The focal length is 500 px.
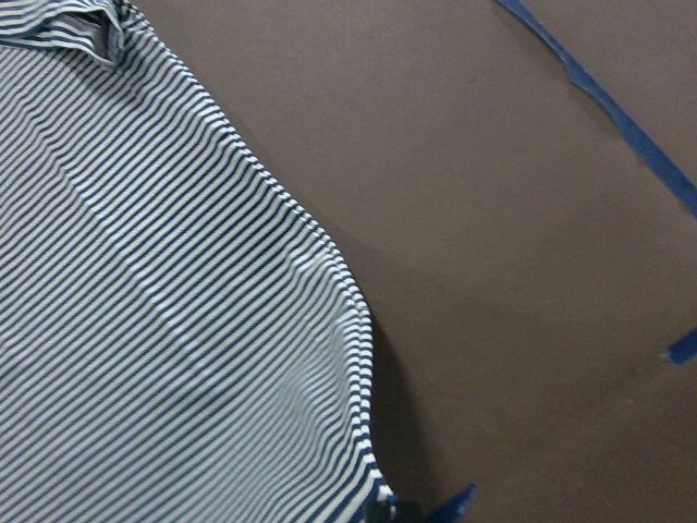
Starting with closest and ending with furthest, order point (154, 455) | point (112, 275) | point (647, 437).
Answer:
point (647, 437) < point (154, 455) < point (112, 275)

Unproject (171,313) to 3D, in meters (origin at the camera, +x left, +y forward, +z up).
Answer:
(0.106, 0.299, -0.032)

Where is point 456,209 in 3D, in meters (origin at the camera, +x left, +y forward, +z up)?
(-0.060, 0.281, 0.028)

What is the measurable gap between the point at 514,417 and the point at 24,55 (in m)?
0.392

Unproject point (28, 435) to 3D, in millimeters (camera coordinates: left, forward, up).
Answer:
(194, 303, -106)

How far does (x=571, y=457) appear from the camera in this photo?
0.842 feet

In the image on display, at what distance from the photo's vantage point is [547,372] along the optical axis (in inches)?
10.35

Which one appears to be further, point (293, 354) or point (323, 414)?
point (293, 354)

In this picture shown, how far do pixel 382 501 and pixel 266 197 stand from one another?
19.1 centimetres

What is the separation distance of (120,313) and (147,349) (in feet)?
0.098

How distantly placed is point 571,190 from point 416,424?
151 mm

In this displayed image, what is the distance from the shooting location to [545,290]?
0.267 meters

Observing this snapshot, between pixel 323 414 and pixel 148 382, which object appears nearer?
pixel 323 414

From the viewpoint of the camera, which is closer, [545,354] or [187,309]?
[545,354]

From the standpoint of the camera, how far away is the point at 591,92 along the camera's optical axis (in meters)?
0.268

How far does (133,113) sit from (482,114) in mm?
218

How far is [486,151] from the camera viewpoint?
280mm

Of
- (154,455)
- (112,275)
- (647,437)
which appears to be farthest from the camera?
(112,275)

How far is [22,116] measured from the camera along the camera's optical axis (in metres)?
0.340

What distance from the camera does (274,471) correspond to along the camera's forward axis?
27.0 cm

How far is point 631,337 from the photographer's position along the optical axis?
0.255 meters

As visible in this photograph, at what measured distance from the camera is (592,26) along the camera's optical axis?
27.1 cm

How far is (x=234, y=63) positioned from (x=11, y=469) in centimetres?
28.2
